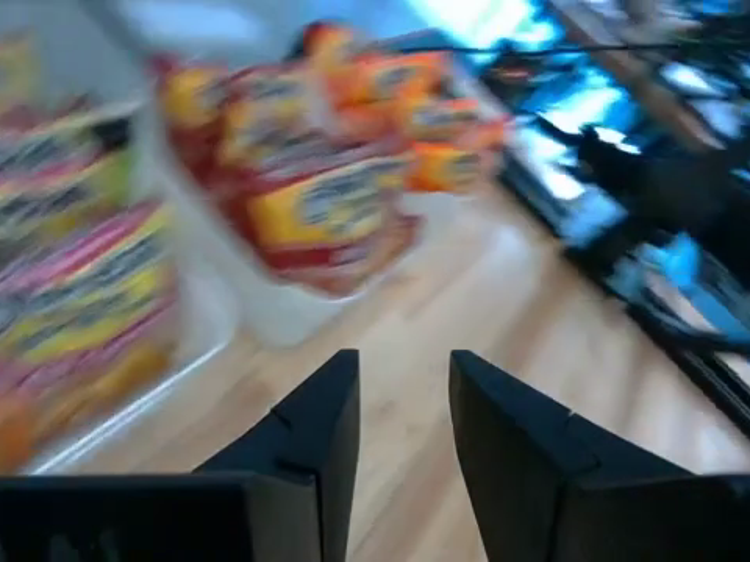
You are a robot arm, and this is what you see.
Query: what depth is the packet at pixel <17, 358> at
Result: 20.7 centimeters
Query: Would the gripper have to move left or right to meet the packet at pixel <17, 358>?
Result: Left
